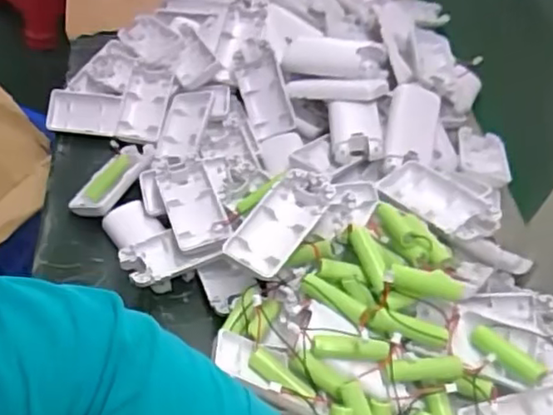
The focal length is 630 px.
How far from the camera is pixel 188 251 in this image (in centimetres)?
49.9

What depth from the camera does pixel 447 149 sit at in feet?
2.033

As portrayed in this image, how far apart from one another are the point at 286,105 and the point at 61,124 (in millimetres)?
227

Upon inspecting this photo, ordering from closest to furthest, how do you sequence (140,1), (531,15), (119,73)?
(119,73)
(140,1)
(531,15)

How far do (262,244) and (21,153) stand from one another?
0.801 meters

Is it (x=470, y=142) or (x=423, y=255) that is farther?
(x=470, y=142)

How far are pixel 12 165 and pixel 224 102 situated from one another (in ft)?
2.153

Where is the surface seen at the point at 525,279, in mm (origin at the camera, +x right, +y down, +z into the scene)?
(197, 60, 543)

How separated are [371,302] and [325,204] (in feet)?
0.290

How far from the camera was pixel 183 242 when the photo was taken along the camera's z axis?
0.506m

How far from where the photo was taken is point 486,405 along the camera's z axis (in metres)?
0.417

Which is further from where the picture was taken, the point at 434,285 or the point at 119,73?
the point at 119,73

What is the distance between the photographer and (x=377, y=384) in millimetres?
422

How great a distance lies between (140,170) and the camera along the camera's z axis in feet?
1.819

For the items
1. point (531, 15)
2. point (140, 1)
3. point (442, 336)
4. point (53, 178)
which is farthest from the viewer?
point (531, 15)

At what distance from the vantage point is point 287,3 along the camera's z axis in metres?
0.729

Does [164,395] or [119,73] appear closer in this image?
[164,395]

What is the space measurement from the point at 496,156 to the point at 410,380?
0.320 meters

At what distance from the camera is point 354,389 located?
396mm

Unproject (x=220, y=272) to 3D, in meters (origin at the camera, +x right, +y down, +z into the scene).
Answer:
(-0.048, 0.055, 0.524)

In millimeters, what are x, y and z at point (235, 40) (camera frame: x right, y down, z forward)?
(-45, -171, 667)

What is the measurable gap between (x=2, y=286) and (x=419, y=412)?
0.271m

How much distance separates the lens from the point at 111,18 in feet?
3.066
